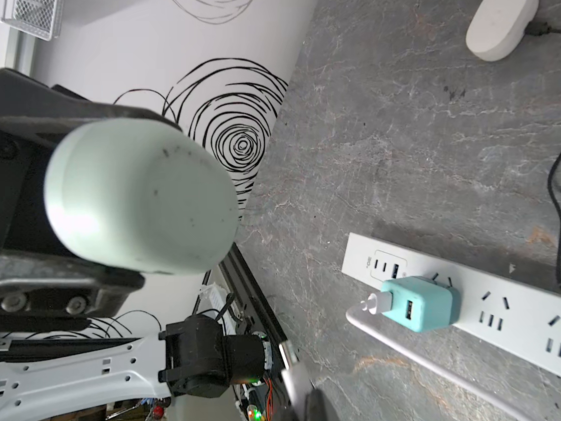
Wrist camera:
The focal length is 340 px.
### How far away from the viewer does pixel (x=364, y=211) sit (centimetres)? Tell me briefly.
The depth is 41.0 cm.

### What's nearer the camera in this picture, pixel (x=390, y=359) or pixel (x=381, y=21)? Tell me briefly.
Pixel (x=390, y=359).

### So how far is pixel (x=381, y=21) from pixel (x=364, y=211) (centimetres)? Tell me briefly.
Around 28.2 cm, point to point.

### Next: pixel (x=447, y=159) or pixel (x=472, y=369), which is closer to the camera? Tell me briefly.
Pixel (x=472, y=369) is nearer the lens.

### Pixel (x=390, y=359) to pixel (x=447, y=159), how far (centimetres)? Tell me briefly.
I'd say 19.7 cm.

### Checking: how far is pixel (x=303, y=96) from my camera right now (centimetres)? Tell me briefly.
66.0 cm.

